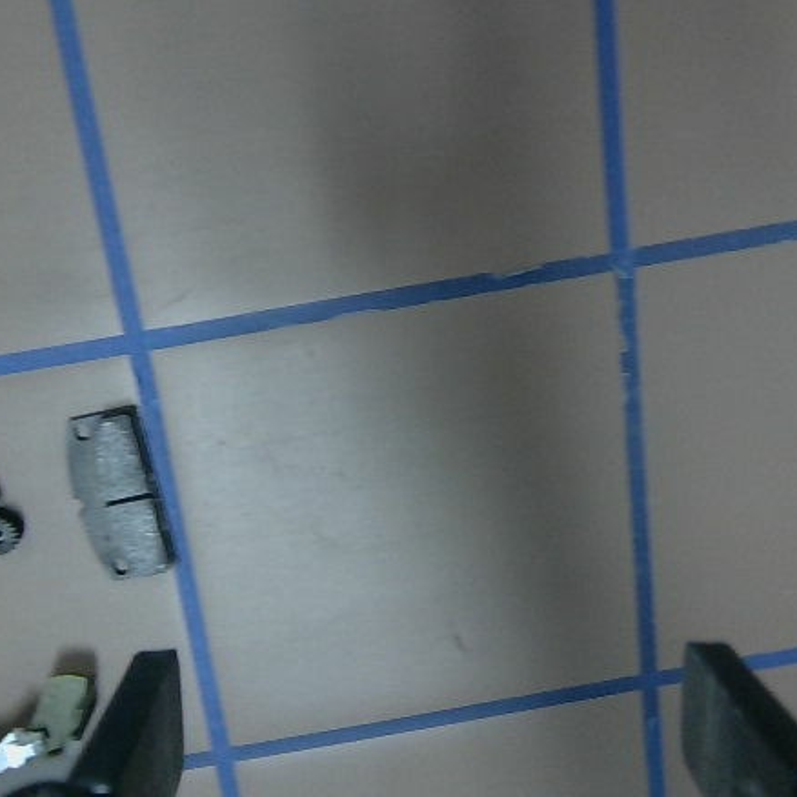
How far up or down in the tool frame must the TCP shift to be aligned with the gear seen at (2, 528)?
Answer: 54 millimetres down.
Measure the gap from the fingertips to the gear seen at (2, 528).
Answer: 325 millimetres.
